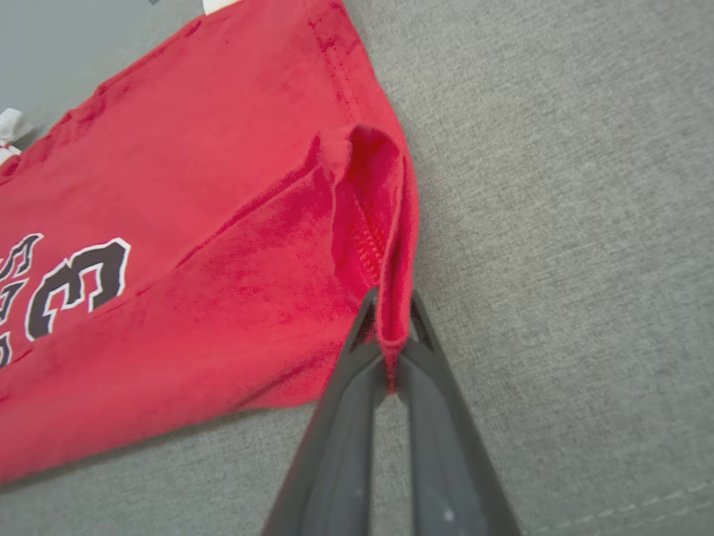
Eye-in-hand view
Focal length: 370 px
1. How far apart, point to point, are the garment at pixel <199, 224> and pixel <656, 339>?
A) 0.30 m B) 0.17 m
B) 0.17 m
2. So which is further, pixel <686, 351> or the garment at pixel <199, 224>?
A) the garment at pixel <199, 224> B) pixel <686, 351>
A) the garment at pixel <199, 224>
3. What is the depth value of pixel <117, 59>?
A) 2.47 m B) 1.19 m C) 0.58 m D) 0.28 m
D) 0.28 m
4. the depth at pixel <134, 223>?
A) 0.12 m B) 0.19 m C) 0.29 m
B) 0.19 m
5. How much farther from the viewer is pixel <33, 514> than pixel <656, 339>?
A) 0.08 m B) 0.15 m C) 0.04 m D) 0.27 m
A) 0.08 m
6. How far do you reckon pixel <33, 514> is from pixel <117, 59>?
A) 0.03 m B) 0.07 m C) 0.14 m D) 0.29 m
D) 0.29 m
